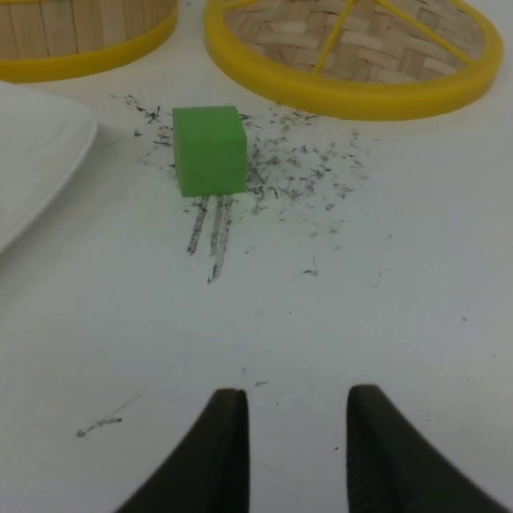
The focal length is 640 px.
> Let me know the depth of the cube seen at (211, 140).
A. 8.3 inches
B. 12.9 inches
B
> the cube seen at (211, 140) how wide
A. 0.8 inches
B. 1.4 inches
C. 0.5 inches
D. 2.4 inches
B
